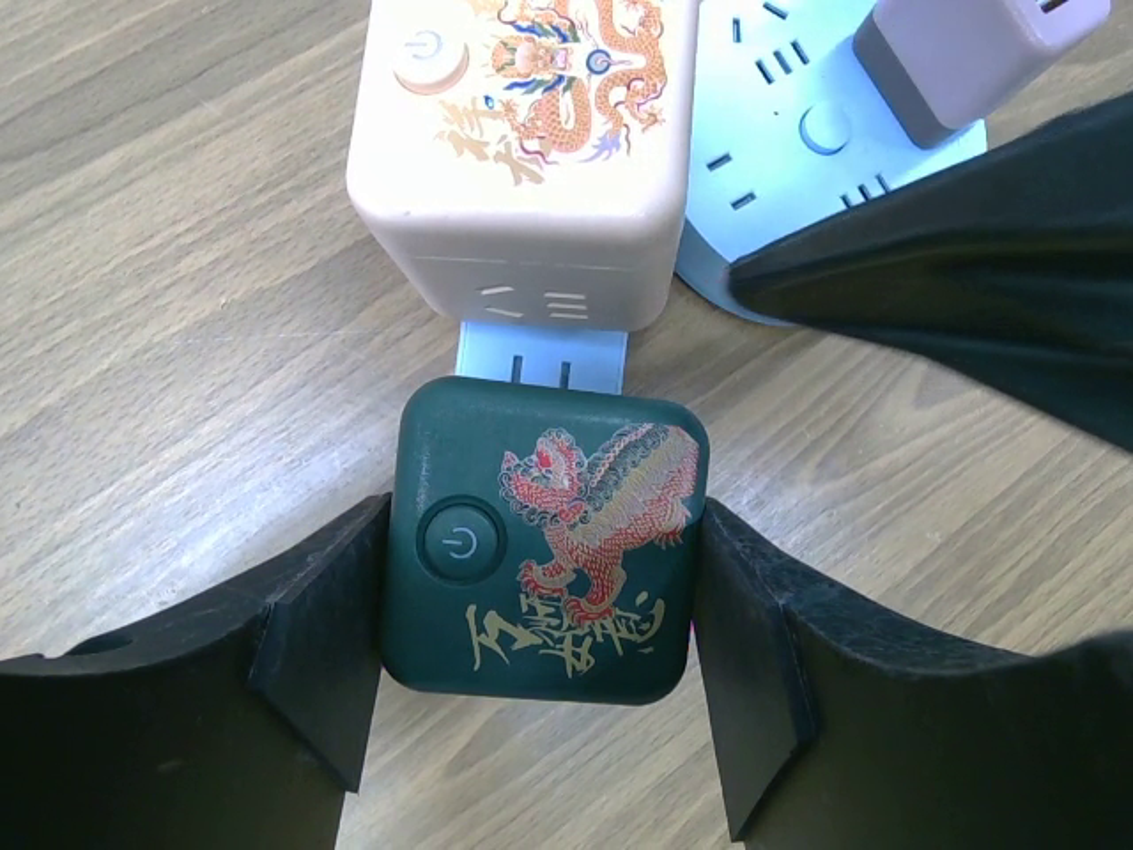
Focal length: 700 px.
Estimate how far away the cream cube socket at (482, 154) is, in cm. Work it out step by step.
Actual span ≈ 5.5 cm
Endpoints: (350, 146), (688, 168)
Span in pixels = sqrt((688 - 350)^2 + (168 - 146)^2) = 339 px
Depth = focal length * actual span / span in pixels = 700 * 5.5 / 339 = 11.4 cm
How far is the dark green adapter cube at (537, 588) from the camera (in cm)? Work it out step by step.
Actual span ≈ 5.4 cm
Endpoints: (526, 696), (559, 389)
Span in pixels = sqrt((559 - 526)^2 + (696 - 389)^2) = 309 px
Depth = focal length * actual span / span in pixels = 700 * 5.4 / 309 = 12.2 cm
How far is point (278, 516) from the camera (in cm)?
19.6
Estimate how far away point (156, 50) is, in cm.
19.6
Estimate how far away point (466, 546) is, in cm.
12.0
